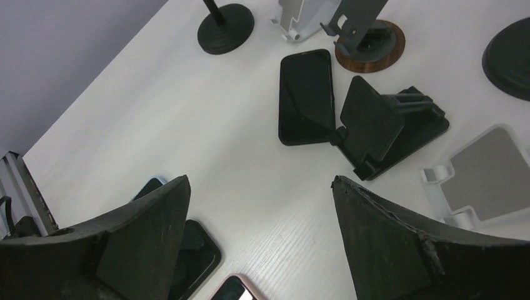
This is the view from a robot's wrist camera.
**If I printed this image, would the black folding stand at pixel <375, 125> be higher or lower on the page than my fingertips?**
higher

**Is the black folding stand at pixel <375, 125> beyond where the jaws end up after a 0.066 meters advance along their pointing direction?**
yep

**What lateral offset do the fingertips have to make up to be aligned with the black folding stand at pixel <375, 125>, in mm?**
108 millimeters to the right

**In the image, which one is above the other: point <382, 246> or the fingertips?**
the fingertips

